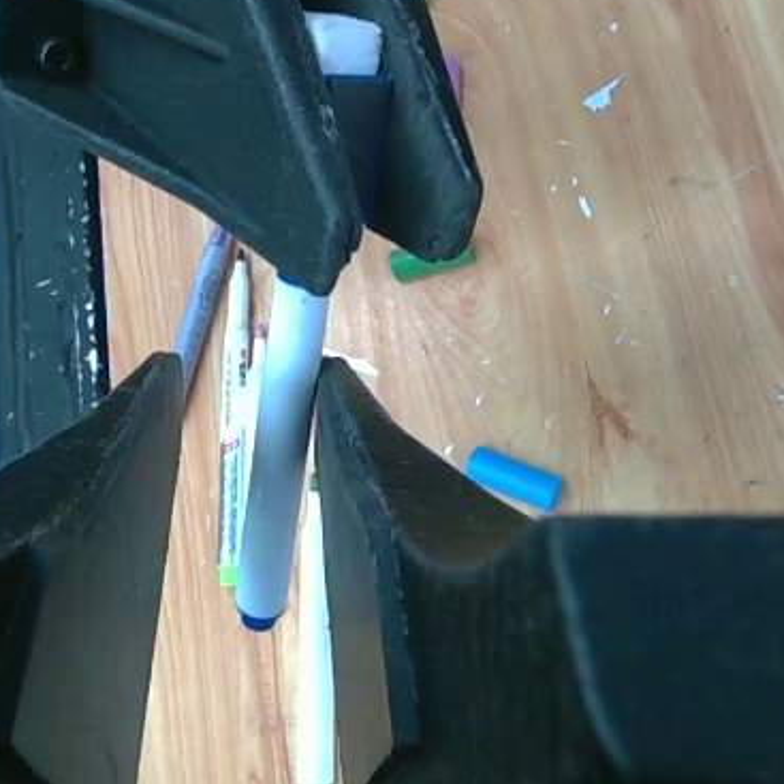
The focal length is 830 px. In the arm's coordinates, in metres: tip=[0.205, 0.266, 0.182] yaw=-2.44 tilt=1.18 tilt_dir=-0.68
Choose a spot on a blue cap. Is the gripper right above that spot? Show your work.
Blue cap: at (498, 473)
Going straight down, the gripper lands at: (457, 441)
Gap right in the picture ≈ 0.016 m
Gap up in the picture ≈ -0.012 m
Picture right, in the arm's axes = (cos(yaw), sin(yaw)) = (cos(-2.44), sin(-2.44)) = (-0.764, -0.645)
Picture up, in the arm's axes = (-sin(yaw), cos(yaw)) = (0.645, -0.764)
Move = gap right × picture right + gap up × picture up = 0.016 × (-0.764, -0.645) + (-0.012) × (0.645, -0.764) = (-0.020, -0.001) m
Target = tip + move = (0.205, 0.266) + (-0.020, -0.001) = (0.185, 0.265) m
Distance to move = √((-0.020)² + (-0.001)²) = 0.02002 m
Lined up (within 0.02 m)? 0.02002 ≥ 0.02, so no
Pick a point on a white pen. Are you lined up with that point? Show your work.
White pen: at (238, 291)
Going straight down, the gripper lands at: (457, 441)
Gap right in the picture ≈ -0.087 m
Gap up in the picture ≈ 0.063 m
Picture right, in the arm's axes = (cos(yaw), sin(yaw)) = (cos(-2.44), sin(-2.44)) = (-0.764, -0.645)
Picture up, in the arm's axes = (-sin(yaw), cos(yaw)) = (0.645, -0.764)
Move = gap right × picture right + gap up × picture up = -0.087 × (-0.764, -0.645) + 0.063 × (0.645, -0.764) = (0.107, 0.008) m
Target = tip + move = (0.205, 0.266) + (0.107, 0.008) = (0.312, 0.274) m
Distance to move = √(0.107² + 0.008²) = 0.107 m
Lined up (within 0.02 m)? 0.107 ≥ 0.02, so no
